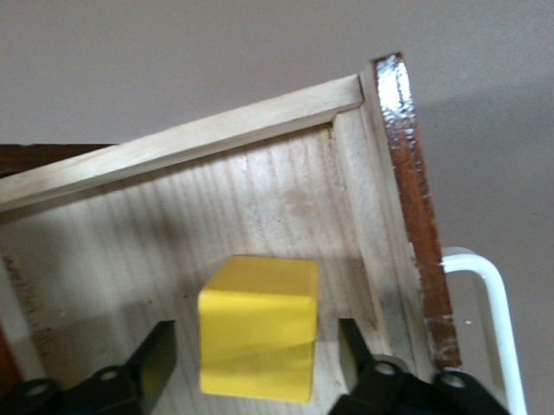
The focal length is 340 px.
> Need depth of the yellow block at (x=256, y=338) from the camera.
13.7 cm
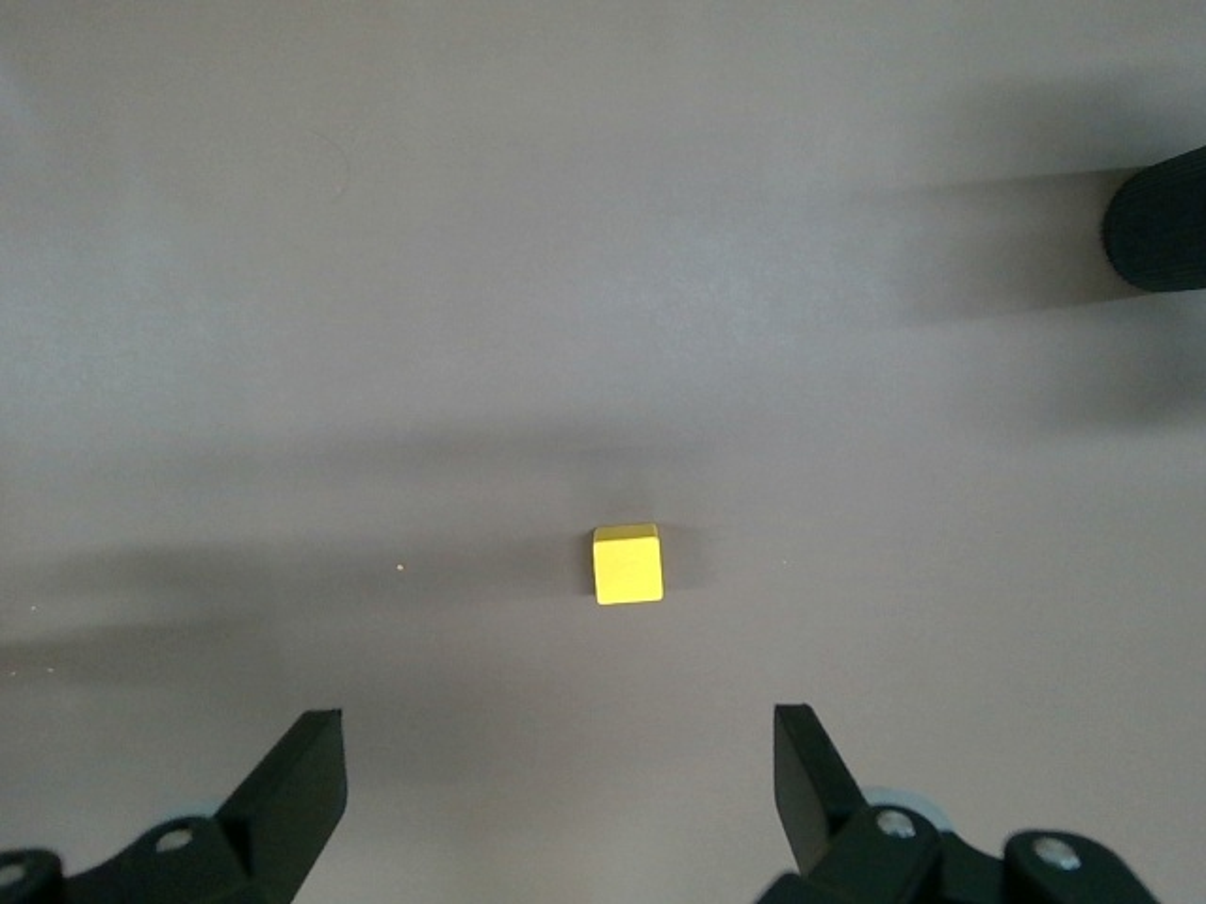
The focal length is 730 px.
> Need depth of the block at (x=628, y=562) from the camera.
54.7 cm
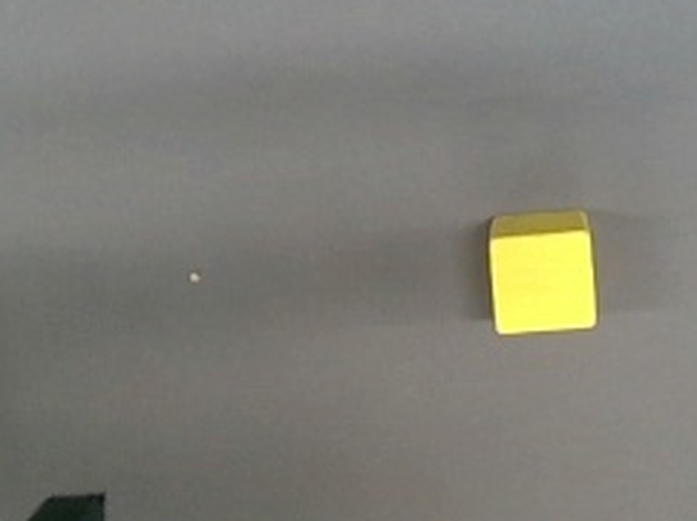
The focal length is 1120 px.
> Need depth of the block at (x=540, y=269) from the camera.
54.6 cm
